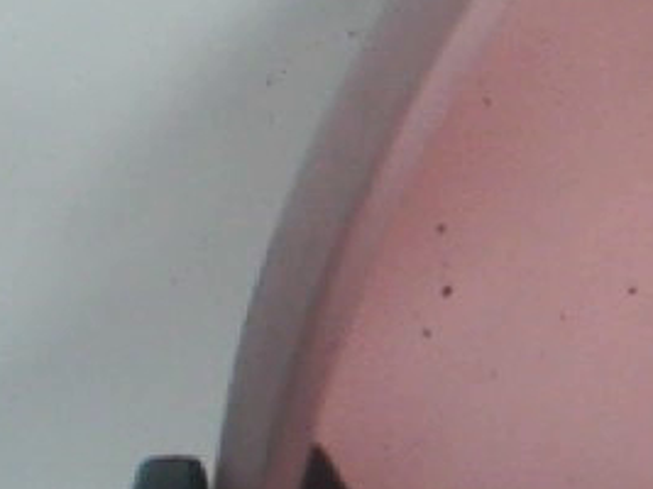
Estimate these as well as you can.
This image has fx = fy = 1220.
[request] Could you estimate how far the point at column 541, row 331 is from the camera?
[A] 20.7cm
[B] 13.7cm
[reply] [B] 13.7cm
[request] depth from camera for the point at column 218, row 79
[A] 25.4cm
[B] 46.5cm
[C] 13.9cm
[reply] [A] 25.4cm
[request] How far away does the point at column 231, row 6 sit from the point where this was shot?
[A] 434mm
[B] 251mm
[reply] [B] 251mm
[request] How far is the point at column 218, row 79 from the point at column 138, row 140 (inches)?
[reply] 0.9in
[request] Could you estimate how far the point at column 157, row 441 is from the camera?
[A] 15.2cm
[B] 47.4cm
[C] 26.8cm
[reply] [C] 26.8cm
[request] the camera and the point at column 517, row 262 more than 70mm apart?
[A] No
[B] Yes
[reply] [B] Yes
